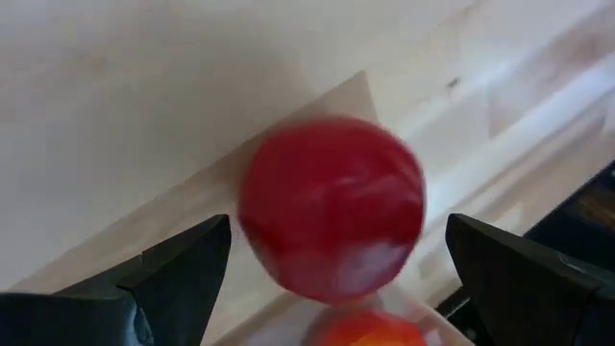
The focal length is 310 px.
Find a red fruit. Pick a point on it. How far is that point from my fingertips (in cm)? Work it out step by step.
Where the fingertips would meet: pixel (339, 230), depth ≈ 11.0 cm
Red fruit: pixel (332, 193), depth ≈ 9.1 cm
Forward = object depth - fingertip depth = 9.1 - 11.0 = -1.9 cm
Right of the fingertips ≈ -0.4 cm
Down from the fingertips ≈ -1.4 cm
Total distance = √(forward² + right² + down²) = √((-1.9)² + (-0.4)² + (-1.4)²) = 2.4 cm
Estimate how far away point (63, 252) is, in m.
0.109
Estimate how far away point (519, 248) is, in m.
0.077
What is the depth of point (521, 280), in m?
0.074
